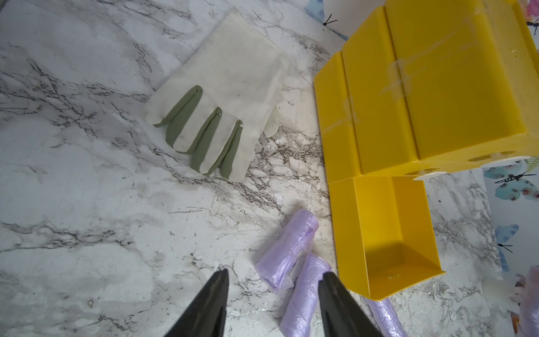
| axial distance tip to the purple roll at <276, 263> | 10.1 centimetres |
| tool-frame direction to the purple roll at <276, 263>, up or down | down |
